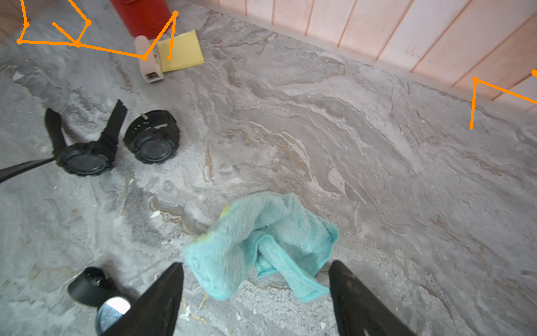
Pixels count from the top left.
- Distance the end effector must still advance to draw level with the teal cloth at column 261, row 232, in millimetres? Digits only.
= 95
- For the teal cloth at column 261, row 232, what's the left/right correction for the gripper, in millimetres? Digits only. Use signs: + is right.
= -2
